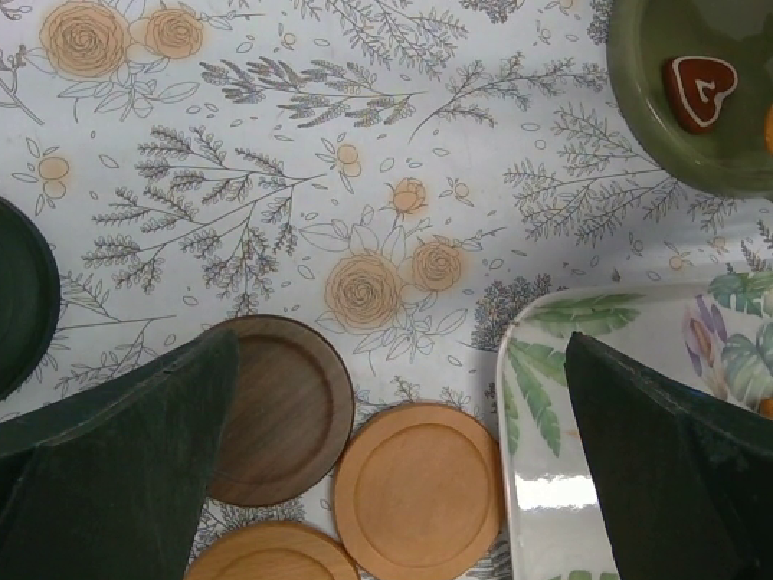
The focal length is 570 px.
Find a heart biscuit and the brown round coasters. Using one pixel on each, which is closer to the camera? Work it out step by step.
Heart biscuit: pixel (700, 87), depth ≈ 33.0 cm
Brown round coasters: pixel (419, 492), depth ≈ 27.9 cm
Depths: 27.9 < 33.0
Closer to the camera: brown round coasters
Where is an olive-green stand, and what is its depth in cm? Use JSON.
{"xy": [638, 65], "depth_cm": 32.0}
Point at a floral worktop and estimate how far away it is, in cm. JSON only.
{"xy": [245, 102], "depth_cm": 28.4}
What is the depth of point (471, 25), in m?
0.316
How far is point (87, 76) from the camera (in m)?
0.269
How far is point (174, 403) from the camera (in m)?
0.111
